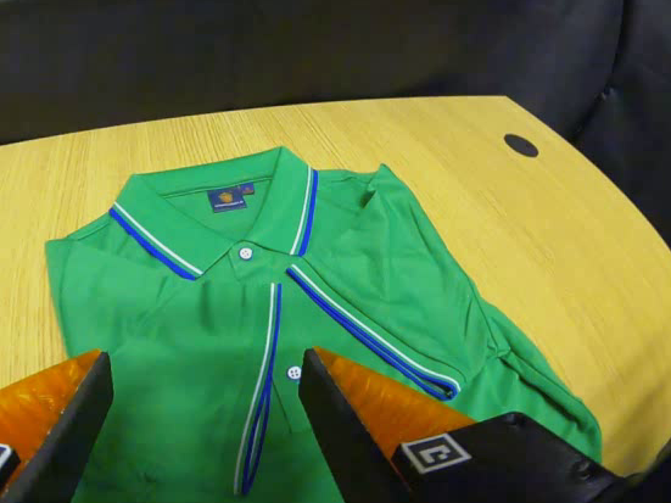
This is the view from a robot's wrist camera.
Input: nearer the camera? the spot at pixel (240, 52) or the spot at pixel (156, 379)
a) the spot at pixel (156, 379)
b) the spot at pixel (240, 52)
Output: a
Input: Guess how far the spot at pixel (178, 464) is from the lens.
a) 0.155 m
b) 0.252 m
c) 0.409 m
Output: a
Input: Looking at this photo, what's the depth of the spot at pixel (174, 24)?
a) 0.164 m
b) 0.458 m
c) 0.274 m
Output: c
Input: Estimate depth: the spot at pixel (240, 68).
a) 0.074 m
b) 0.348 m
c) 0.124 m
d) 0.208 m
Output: b
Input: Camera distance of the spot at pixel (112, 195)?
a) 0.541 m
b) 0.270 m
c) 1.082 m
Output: b
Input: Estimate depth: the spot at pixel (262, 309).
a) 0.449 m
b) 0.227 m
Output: b
